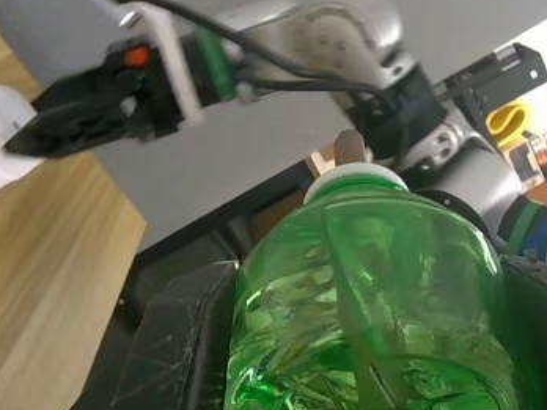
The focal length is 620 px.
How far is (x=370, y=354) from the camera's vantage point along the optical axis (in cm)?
8.0

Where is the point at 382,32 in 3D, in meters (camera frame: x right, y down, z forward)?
(0.064, -0.101, 0.364)

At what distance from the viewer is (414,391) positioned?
8.3 cm

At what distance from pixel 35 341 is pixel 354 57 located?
26.7cm

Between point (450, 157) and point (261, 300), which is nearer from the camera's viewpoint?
point (261, 300)

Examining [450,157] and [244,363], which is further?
[450,157]

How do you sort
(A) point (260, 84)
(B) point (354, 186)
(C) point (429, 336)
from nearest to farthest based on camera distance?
(C) point (429, 336) → (B) point (354, 186) → (A) point (260, 84)

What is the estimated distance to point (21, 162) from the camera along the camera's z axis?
42.5cm

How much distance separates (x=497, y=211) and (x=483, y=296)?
1.028 feet

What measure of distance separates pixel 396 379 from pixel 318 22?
0.318m

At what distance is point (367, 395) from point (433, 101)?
1.080 ft

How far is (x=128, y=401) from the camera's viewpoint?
0.064 meters

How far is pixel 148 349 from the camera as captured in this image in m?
0.071

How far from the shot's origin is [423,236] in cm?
9.1

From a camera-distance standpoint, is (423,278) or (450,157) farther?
(450,157)

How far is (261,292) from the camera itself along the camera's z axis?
92 mm

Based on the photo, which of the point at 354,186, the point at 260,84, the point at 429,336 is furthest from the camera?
the point at 260,84

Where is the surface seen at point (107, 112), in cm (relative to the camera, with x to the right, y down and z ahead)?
(-9.9, -5.5, 38.3)

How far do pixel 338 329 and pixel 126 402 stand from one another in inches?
1.17

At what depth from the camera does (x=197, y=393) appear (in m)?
0.066

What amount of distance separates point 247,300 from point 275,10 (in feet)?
1.079

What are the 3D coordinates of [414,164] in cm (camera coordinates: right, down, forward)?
(9.0, -2.6, 39.6)

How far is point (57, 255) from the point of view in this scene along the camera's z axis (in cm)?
47.3
